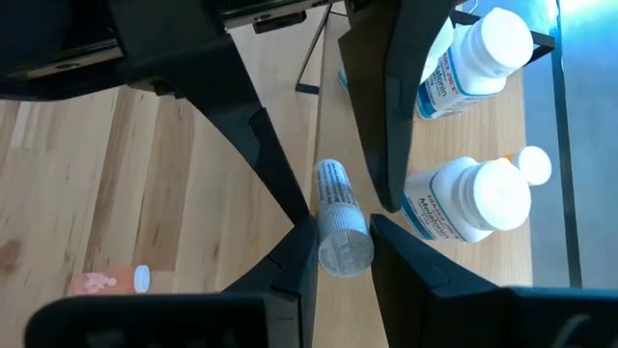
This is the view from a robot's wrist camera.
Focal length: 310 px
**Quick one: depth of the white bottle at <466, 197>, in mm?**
178 mm

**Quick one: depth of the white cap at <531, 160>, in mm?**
208 mm

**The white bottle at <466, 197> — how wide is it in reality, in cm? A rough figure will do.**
5 cm

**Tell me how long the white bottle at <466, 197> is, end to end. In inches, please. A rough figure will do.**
3 in

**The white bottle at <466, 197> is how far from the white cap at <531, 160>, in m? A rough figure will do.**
0.07 m

